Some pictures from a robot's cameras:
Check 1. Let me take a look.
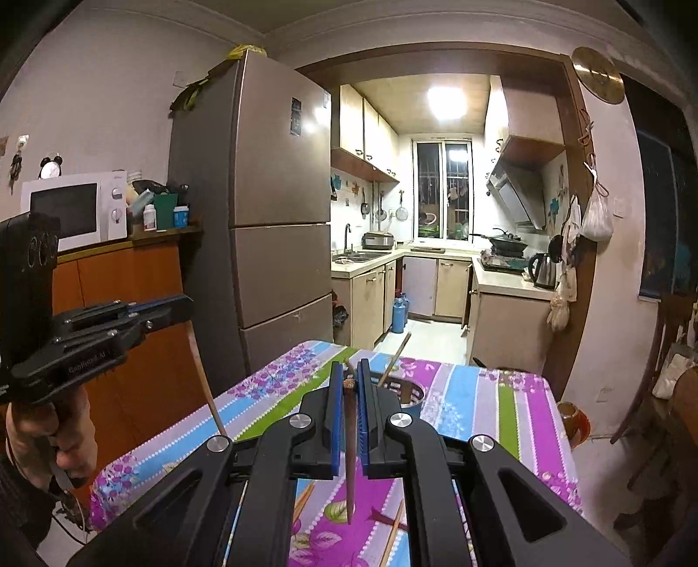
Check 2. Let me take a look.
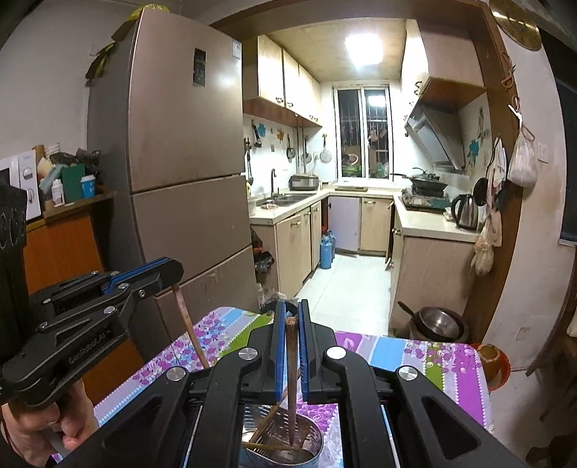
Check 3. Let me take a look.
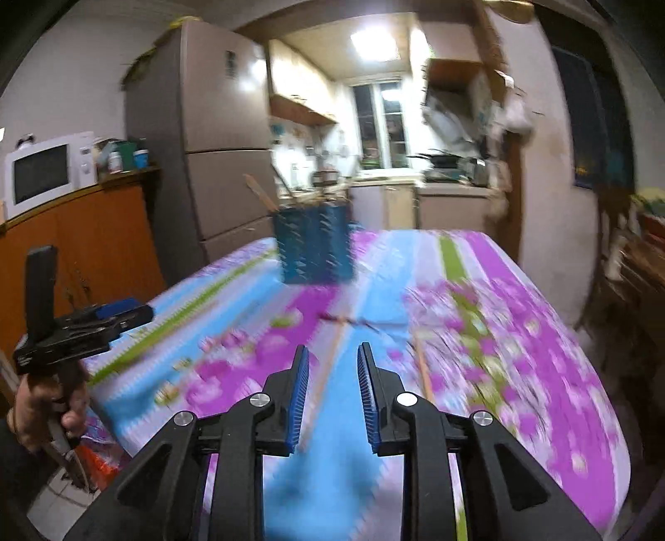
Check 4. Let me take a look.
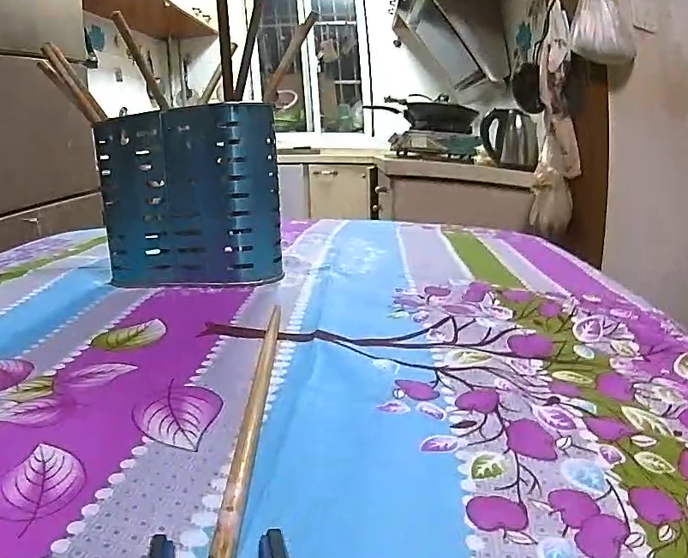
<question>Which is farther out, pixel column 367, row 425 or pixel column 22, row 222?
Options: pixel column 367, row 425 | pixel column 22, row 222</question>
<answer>pixel column 22, row 222</answer>
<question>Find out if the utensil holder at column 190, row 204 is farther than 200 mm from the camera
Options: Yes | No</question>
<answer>Yes</answer>
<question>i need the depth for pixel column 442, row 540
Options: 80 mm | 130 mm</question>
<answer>130 mm</answer>
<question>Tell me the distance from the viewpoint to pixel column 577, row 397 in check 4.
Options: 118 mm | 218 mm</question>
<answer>218 mm</answer>
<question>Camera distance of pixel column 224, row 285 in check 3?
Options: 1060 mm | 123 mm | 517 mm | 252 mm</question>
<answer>517 mm</answer>
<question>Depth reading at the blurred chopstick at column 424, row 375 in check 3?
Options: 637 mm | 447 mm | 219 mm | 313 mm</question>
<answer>219 mm</answer>
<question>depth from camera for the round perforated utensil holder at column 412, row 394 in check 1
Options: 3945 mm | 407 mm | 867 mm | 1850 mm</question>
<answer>407 mm</answer>
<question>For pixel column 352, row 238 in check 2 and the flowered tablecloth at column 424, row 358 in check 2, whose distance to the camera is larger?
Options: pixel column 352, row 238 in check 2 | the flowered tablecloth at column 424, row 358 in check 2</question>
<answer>pixel column 352, row 238 in check 2</answer>
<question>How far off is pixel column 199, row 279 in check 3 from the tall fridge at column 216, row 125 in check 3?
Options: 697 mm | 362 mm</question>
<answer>697 mm</answer>
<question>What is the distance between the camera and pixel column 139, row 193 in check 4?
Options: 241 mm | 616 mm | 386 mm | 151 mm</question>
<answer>386 mm</answer>
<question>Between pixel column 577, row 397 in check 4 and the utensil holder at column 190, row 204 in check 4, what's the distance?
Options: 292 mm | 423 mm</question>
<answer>292 mm</answer>
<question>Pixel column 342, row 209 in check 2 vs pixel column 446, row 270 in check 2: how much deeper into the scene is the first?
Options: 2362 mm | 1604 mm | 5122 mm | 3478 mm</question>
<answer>1604 mm</answer>
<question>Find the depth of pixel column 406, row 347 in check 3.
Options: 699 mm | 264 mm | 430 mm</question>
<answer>264 mm</answer>
